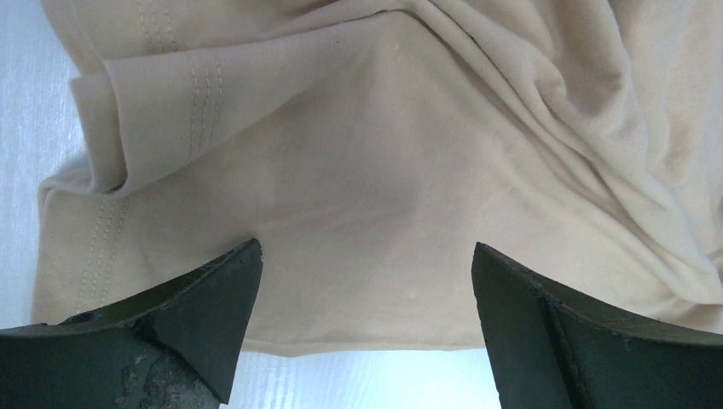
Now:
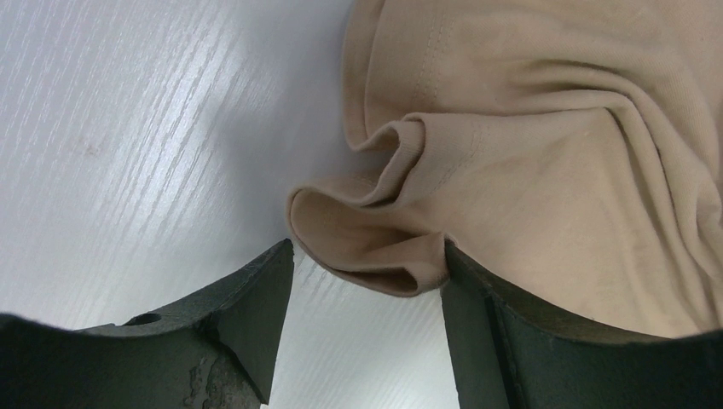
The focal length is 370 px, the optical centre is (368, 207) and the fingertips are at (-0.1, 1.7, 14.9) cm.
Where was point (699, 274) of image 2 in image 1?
[577, 156]
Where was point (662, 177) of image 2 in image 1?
[490, 66]
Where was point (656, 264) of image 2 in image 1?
[530, 159]
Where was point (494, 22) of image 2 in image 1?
out of view
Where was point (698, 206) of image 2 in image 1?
[539, 85]
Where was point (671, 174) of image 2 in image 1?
[494, 59]
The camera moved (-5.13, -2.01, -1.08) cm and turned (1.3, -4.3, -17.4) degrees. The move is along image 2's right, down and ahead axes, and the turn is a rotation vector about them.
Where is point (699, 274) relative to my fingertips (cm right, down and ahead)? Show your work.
Match in image 1: (577, 156)
Lens distortion: small
Without the rotation = (577, 156) rotated by (-1.3, 4.3, 17.4) degrees = (620, 234)
Parallax in x = 620 - 699 = -79 px
Pixels from centre = 620 - 368 = 252 px
Depth = (focal length * move right - pixels from centre * move ahead) / parallax = (370 * (-5.13) - 252 * (-1.08)) / (-79) = (-1898.1 - (-272.16)) / (-79) = -1625.94 / (-79) = 20.6 cm
Right of the camera ~ 18.8 cm
Down from the camera ~ 3.8 cm
Offset = (right, down, depth) - fingertips = (18.8, 3.8, 20.6) - (-0.1, 1.7, 14.9) = (18.9, 2.1, 5.7) cm
Would the fingertips close on that exact spot? no
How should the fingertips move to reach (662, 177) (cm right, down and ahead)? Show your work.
Match in image 1: (490, 66)
Lens distortion: small
Without the rotation = (490, 66) rotated by (-1.3, 4.3, 17.4) degrees = (557, 119)
Parallax in x = 557 - 662 = -105 px
Pixels from centre = 557 - 368 = 189 px
Depth = (focal length * move right - pixels from centre * move ahead) / parallax = (370 * (-5.13) - 189 * (-1.08)) / (-105) = (-1898.1 - (-204.12)) / (-105) = -1693.98 / (-105) = 16.1 cm
Right of the camera ~ 13.0 cm
Down from the camera ~ -1.3 cm
Offset = (right, down, depth) - fingertips = (13.0, -1.3, 16.1) - (-0.1, 1.7, 14.9) = (13.1, -3.0, 1.2) cm
Would the fingertips close on that exact spot? no
